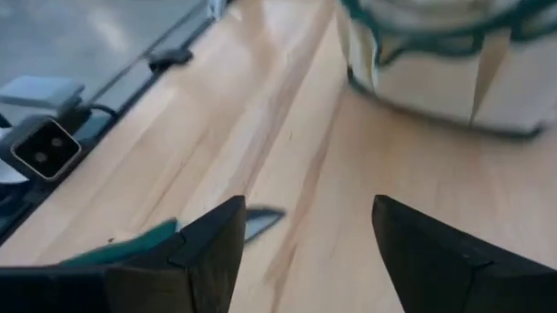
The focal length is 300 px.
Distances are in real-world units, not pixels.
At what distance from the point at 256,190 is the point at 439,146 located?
0.143 meters

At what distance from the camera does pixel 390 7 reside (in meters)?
0.193

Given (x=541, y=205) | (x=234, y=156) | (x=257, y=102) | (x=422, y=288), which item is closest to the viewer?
(x=422, y=288)

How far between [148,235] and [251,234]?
72mm

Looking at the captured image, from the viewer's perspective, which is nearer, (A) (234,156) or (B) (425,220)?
(B) (425,220)

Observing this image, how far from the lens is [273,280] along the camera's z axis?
0.178 meters

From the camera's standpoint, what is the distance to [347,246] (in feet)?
0.604

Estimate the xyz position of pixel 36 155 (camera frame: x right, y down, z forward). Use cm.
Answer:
(-20.5, -0.1, 24.9)

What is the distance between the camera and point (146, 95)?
1.143 ft

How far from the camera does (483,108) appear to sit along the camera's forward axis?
7.95 inches

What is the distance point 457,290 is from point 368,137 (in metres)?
0.187

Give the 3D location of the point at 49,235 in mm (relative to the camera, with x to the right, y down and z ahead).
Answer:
(-182, 62, 232)

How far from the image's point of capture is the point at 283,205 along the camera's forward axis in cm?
21.2

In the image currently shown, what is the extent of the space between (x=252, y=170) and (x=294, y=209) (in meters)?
0.052

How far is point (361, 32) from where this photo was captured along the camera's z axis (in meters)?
0.227

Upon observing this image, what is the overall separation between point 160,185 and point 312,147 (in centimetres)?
13.1

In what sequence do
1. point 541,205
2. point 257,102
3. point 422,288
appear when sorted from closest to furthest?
1. point 422,288
2. point 541,205
3. point 257,102

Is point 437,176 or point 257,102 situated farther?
point 257,102

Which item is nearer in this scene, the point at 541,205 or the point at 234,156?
the point at 541,205

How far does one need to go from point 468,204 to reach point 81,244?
275 mm

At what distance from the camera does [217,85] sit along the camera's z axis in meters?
0.333

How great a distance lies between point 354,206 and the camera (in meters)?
0.202

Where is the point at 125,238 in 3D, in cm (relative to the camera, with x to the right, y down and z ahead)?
(-11.3, 6.1, 21.7)
